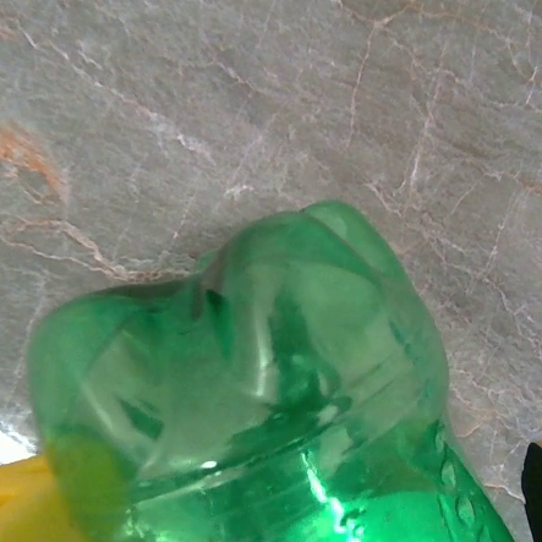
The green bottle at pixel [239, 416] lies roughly 2.7 cm from the fingertips.
